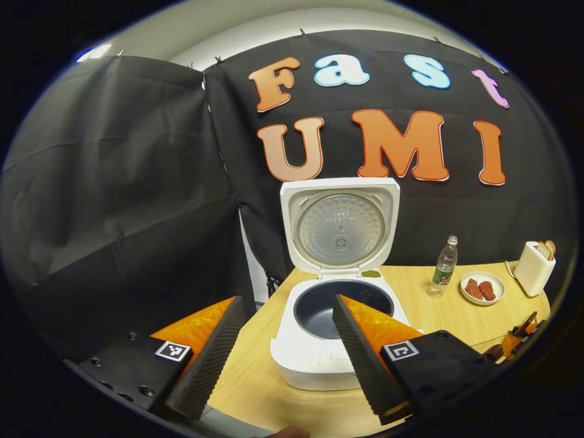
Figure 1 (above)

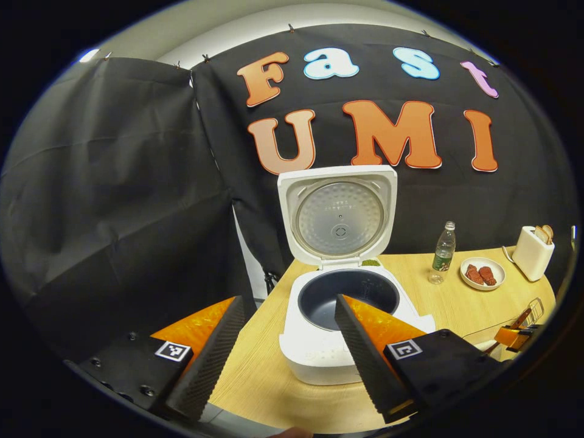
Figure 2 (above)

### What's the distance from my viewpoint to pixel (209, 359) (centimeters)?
6.4 cm

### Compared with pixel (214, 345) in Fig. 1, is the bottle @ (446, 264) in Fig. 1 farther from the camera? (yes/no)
Yes

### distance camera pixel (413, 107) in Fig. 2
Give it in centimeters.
50.1 cm

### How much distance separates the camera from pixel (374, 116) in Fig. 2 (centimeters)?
59.1 cm

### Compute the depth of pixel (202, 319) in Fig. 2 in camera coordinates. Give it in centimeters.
9.8 cm

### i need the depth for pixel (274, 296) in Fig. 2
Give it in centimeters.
63.7 cm

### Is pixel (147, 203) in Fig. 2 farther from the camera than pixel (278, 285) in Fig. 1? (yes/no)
No

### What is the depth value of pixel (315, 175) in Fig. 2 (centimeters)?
36.3 cm

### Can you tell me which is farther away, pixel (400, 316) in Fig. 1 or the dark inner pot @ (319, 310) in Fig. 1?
The dark inner pot @ (319, 310) in Fig. 1

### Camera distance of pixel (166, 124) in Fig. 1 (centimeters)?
66.0 cm

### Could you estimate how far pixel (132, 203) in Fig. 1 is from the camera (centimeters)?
52.0 cm

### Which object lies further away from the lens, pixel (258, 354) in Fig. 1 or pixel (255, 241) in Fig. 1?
Pixel (255, 241) in Fig. 1

